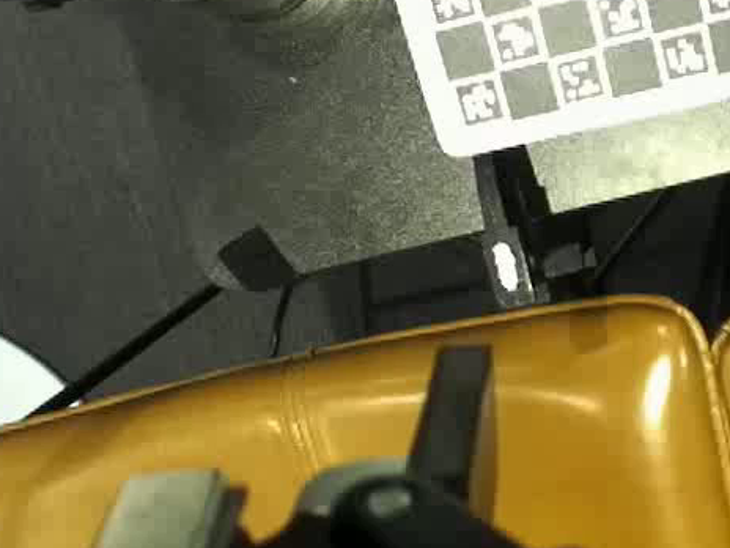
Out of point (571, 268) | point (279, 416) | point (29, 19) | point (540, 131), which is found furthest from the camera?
point (29, 19)

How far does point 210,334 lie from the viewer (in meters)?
1.411

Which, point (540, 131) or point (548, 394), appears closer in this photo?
point (540, 131)

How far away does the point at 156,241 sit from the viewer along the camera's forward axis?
151.9 cm

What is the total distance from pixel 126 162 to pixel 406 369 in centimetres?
96.7

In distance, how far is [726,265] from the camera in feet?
4.066

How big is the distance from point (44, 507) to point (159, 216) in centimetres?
85.0

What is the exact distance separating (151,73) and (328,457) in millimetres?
218

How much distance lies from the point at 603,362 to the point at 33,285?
115.9 centimetres

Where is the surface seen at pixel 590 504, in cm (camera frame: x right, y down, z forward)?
(11.2, 11.6, 57.1)

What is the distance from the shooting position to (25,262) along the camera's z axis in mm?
1585

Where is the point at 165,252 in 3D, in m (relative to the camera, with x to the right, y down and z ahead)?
(-0.239, -0.027, 1.517)

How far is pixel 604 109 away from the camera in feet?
1.391

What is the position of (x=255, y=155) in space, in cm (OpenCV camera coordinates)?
(-4.8, -5.4, 55.0)

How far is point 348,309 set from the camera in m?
1.310

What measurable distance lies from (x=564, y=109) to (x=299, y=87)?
14.8cm

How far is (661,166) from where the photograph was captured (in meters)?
0.477

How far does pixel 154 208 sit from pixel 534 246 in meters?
1.078

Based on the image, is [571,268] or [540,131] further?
[571,268]

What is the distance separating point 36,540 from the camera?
69.4 cm

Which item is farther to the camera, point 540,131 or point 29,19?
point 29,19

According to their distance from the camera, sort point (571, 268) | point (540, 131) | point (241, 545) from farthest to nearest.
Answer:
point (571, 268)
point (540, 131)
point (241, 545)

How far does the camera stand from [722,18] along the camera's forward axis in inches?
15.82
